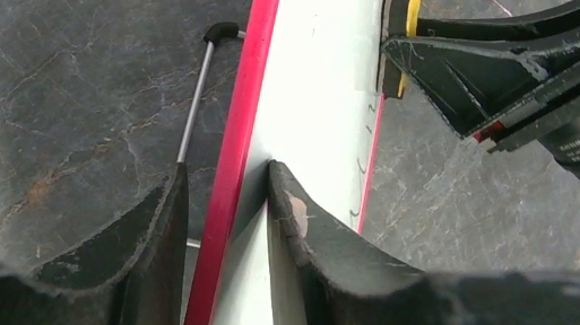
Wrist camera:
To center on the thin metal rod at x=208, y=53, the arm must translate left.
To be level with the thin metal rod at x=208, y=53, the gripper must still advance 168 millimeters.
